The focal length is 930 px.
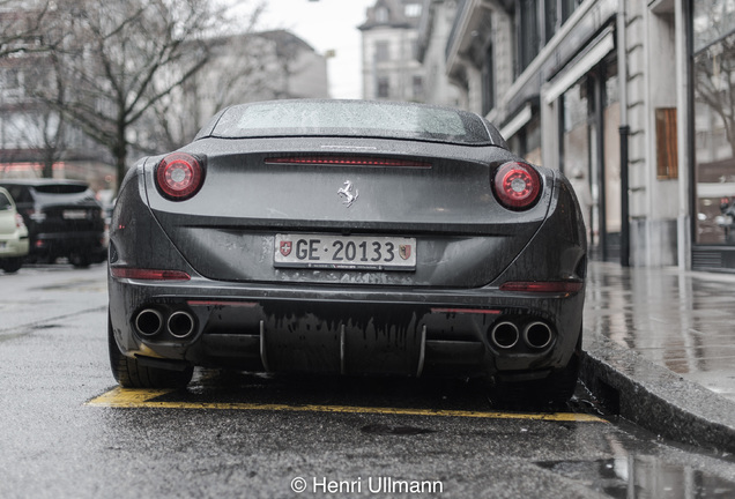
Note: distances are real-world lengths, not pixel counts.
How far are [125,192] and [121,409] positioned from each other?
88cm

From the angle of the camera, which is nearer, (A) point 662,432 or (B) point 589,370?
(A) point 662,432

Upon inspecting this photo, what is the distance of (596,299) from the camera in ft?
26.5

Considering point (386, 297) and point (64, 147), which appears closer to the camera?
point (386, 297)

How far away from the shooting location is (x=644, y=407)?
11.9 feet

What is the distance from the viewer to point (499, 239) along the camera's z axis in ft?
11.7

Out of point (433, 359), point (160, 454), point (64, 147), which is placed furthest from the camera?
point (64, 147)

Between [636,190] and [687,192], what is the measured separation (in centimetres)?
164

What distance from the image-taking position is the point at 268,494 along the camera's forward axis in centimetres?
256

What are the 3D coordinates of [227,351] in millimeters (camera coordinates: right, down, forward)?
(-544, 396, 3611)

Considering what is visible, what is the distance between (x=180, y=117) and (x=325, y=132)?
37848 mm

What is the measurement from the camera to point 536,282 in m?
3.57

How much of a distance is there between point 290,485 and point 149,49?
32.9 meters

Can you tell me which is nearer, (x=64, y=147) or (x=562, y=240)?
(x=562, y=240)

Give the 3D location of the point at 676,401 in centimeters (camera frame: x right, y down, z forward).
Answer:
(114, 56, 344)

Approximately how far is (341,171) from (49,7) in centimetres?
1992

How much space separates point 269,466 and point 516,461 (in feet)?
2.61

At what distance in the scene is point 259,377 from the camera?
472 cm

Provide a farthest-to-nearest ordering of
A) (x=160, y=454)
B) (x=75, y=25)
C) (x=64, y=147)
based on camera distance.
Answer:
(x=64, y=147)
(x=75, y=25)
(x=160, y=454)

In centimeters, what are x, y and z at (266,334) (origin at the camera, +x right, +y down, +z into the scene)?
(-38, 32, 354)

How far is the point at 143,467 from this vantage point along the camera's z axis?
2.88m

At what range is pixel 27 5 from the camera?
21.5 m

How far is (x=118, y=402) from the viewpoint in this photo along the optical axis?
3924 millimetres
